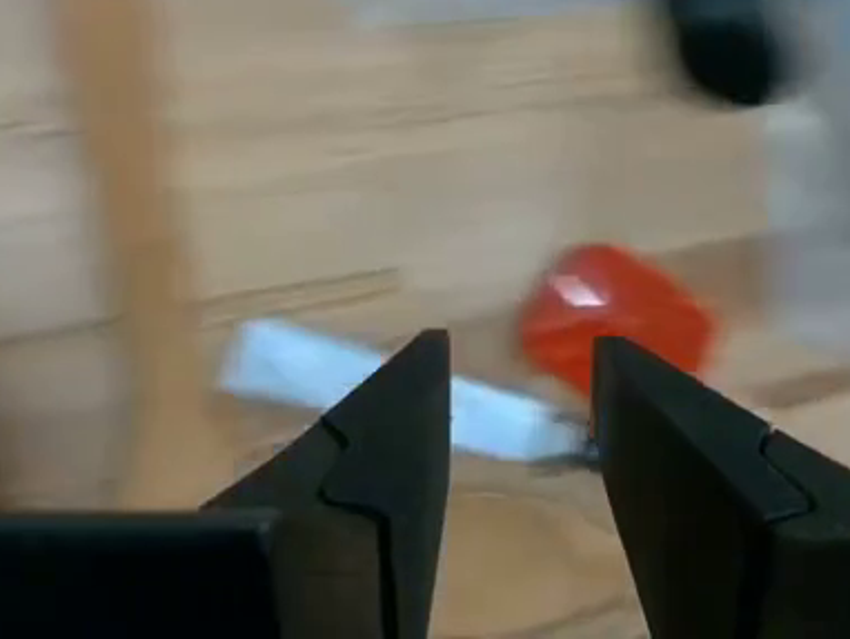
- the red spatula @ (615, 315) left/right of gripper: Right.
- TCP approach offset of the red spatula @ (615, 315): 194 mm.
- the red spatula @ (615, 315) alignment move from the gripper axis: 61 mm to the right and 83 mm down.
